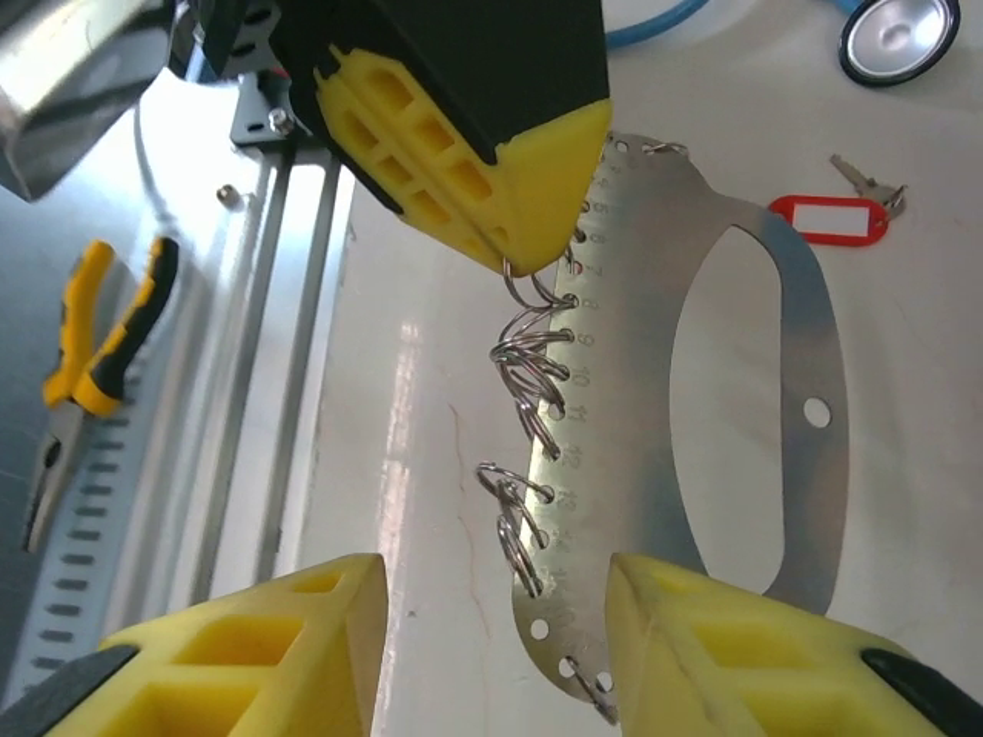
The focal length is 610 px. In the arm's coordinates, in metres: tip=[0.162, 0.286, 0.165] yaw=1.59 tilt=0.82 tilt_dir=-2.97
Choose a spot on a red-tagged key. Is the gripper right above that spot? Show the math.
Red-tagged key: at (830, 218)
Spot straight below the gripper: (520, 583)
Gap right in the image ≈ 0.125 m
Gap up in the image ≈ 0.152 m
Image right, in the arm's axes = (cos(yaw), sin(yaw)) = (cos(1.59), sin(1.59)) = (-0.019, 1.000)
Image up, in the arm's axes = (-sin(yaw), cos(yaw)) = (-1.000, -0.019)
Move = gap right * image right + gap up * image up = 0.125 * (-0.019, 1.000) + 0.152 * (-1.000, -0.019) = (-0.154, 0.122) m
Target = tip + move = (0.162, 0.286) + (-0.154, 0.122) = (0.008, 0.408) m
Distance to move = sqrt((-0.154)^2 + 0.122^2) = 0.196 m
Lined up (within 0.02 m)? 0.196 >= 0.02, so no
